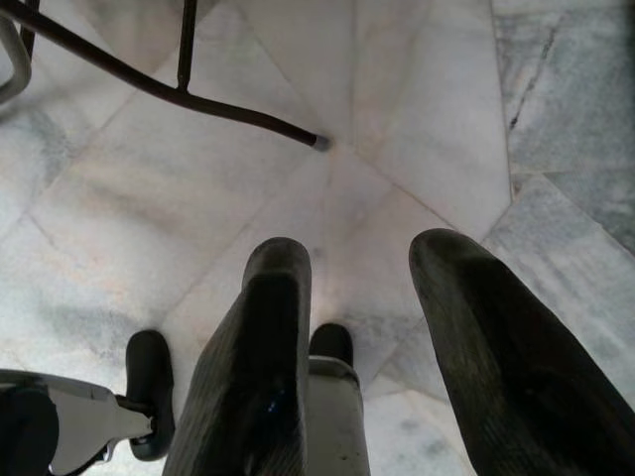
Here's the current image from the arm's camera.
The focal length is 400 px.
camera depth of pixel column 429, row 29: 28 inches
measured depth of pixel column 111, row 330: 26 inches
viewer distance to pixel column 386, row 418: 24 inches
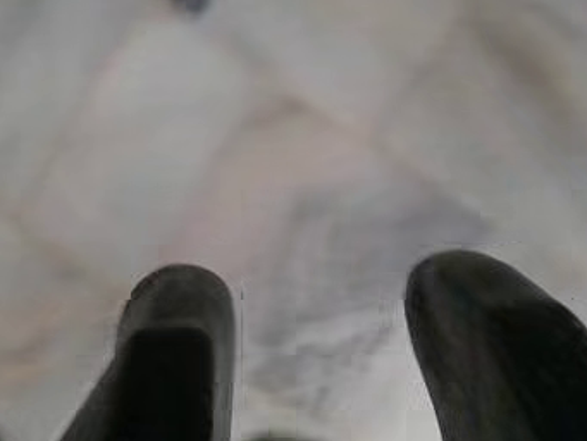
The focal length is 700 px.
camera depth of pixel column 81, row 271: 26 inches
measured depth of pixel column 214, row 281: 4 inches
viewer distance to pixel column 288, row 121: 27 inches
